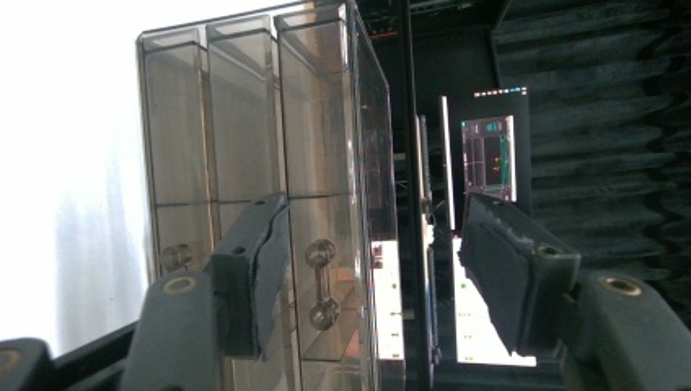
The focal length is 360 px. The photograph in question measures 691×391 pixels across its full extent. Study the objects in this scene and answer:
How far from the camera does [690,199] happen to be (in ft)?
6.279

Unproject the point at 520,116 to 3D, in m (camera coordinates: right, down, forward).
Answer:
(0.805, -0.361, 1.617)

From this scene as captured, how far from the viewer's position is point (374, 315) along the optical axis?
149mm

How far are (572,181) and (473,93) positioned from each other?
882 mm

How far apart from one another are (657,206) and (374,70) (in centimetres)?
244.0

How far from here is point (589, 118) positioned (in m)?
1.980

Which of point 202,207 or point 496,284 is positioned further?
point 202,207

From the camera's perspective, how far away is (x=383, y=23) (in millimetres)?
1837

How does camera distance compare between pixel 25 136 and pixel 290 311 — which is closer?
pixel 25 136

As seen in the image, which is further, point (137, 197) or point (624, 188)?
point (624, 188)

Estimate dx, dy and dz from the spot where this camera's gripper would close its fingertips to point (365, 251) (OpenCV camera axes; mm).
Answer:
(0, 17, 35)

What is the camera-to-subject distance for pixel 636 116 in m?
1.938

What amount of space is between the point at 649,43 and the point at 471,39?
37.70 inches

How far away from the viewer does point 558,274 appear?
0.068m

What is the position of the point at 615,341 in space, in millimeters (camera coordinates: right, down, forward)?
(40, 22, 52)

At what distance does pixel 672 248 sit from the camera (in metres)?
1.940

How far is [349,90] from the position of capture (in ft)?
0.478

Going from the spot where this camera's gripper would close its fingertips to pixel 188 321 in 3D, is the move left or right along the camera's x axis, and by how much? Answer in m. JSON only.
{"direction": "left", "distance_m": 0.034}

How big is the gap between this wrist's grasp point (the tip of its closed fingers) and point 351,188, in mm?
37

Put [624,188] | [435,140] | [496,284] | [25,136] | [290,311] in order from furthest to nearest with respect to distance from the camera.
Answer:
1. [624,188]
2. [435,140]
3. [290,311]
4. [25,136]
5. [496,284]

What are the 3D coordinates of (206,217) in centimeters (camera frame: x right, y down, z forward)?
(-6.2, 1.0, 15.9)

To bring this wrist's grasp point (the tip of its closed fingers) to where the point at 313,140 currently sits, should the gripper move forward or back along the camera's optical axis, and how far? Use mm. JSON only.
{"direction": "forward", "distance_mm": 37}

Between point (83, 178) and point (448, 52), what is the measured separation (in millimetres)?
2090

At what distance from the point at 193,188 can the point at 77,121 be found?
0.050 m

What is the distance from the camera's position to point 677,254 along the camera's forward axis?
1.938 metres

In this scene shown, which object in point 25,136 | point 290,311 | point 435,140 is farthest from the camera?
point 435,140

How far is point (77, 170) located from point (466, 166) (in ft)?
5.545
